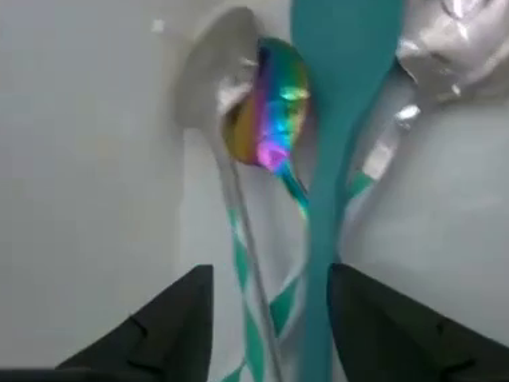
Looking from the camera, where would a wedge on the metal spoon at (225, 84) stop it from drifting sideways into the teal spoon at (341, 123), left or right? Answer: right
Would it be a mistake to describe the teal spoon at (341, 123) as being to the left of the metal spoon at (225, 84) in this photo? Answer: yes
